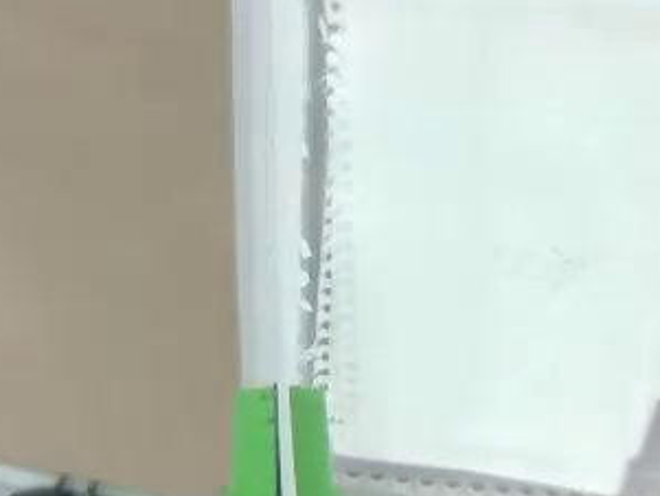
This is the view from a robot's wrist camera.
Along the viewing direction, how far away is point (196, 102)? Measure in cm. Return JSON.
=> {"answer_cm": 32.1}
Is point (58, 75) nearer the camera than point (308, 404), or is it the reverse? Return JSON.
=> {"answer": "point (308, 404)"}
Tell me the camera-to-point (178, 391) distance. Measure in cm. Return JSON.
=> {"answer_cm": 38.5}
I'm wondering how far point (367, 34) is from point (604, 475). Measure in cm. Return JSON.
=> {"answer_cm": 22.6}
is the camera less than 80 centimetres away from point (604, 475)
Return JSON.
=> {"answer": true}
